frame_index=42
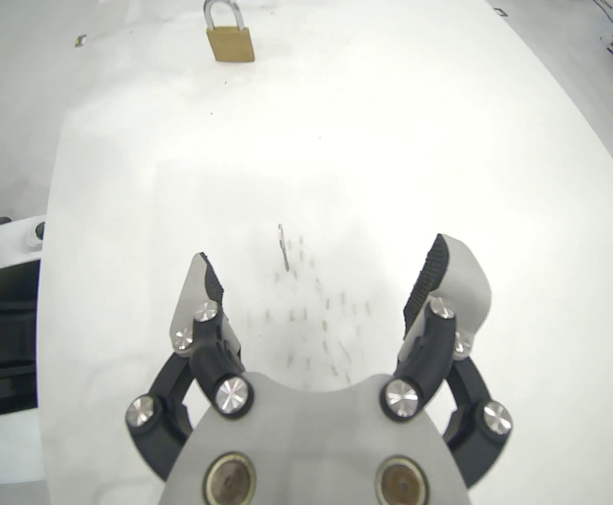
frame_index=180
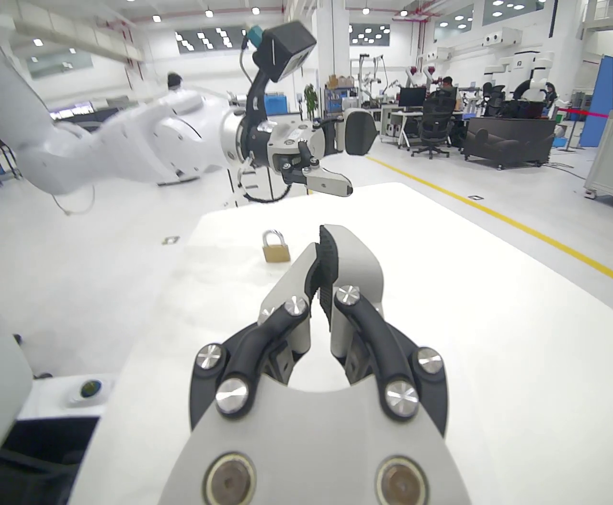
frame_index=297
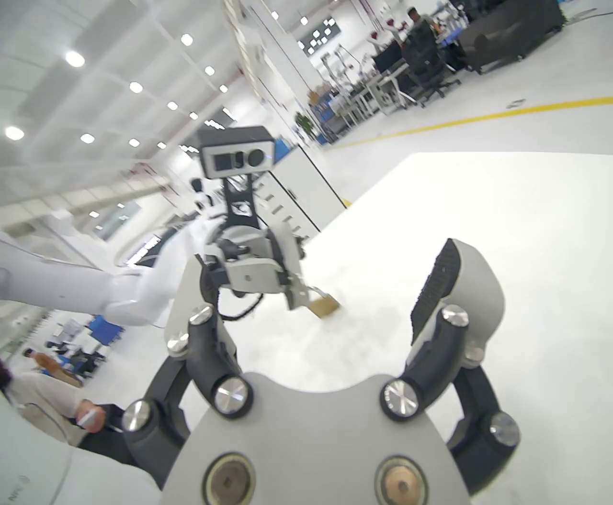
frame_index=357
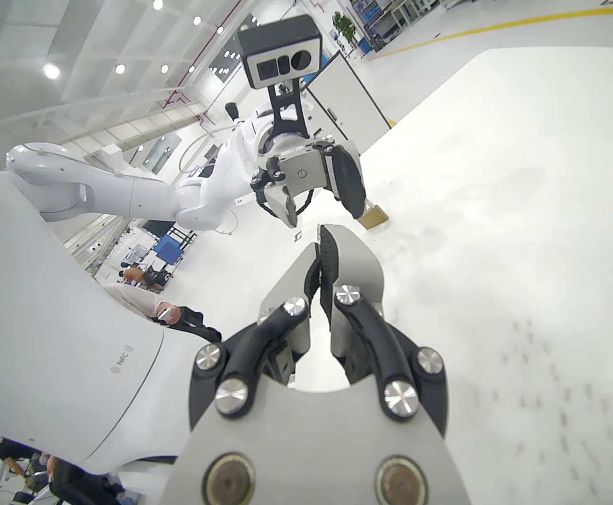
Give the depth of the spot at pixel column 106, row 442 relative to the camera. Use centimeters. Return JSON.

{"estimate_cm": 25.5}

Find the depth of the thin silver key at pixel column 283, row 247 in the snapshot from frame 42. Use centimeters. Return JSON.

{"estimate_cm": 17.9}

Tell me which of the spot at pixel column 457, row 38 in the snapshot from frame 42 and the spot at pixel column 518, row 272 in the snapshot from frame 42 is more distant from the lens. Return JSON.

{"estimate": "spot at pixel column 457, row 38 in the snapshot from frame 42"}

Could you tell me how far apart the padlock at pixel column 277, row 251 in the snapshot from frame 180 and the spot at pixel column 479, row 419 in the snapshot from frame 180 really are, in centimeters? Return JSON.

{"estimate_cm": 32.5}

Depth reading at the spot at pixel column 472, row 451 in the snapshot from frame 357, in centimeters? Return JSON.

{"estimate_cm": 14.4}

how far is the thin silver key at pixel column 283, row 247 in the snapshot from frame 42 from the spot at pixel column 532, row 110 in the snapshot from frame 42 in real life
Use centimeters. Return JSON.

{"estimate_cm": 32.1}

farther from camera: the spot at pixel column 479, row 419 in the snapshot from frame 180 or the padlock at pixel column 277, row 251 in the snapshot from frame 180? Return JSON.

{"estimate": "padlock at pixel column 277, row 251 in the snapshot from frame 180"}

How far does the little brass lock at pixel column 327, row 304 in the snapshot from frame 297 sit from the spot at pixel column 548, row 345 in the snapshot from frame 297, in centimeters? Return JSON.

{"estimate_cm": 26.0}

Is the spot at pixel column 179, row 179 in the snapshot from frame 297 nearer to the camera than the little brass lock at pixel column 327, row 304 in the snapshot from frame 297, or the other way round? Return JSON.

{"estimate": "little brass lock at pixel column 327, row 304 in the snapshot from frame 297"}

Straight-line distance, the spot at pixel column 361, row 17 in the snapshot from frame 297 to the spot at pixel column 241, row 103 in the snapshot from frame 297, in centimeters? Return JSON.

{"estimate_cm": 359.8}

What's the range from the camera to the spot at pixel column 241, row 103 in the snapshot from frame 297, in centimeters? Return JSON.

{"estimate_cm": 578.1}

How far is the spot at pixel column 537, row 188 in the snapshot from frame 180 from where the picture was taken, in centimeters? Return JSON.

{"estimate_cm": 247.5}

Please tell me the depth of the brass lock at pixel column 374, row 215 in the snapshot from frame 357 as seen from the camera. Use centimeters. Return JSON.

{"estimate_cm": 38.1}

